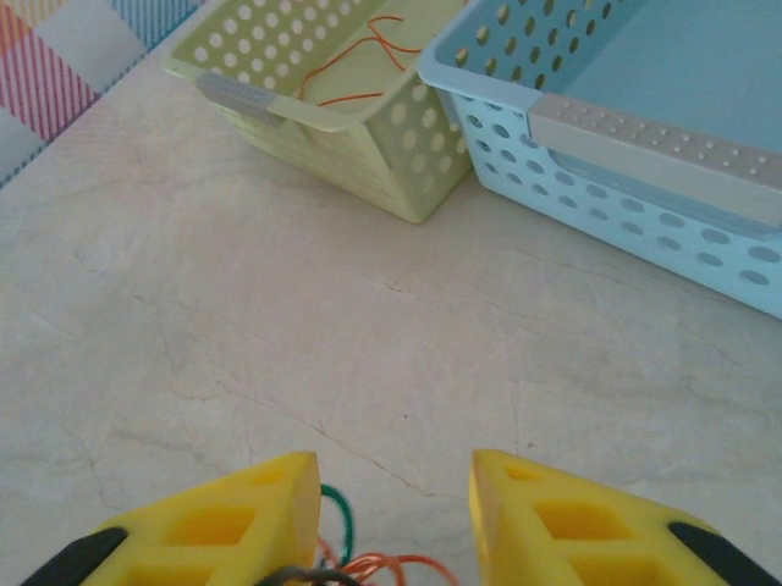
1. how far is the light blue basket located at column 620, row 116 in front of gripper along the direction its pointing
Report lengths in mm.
85 mm
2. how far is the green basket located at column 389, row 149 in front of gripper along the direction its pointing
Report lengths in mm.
155 mm
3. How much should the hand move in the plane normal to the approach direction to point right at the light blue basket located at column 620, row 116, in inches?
2.7 in to the right, 2.3 in up
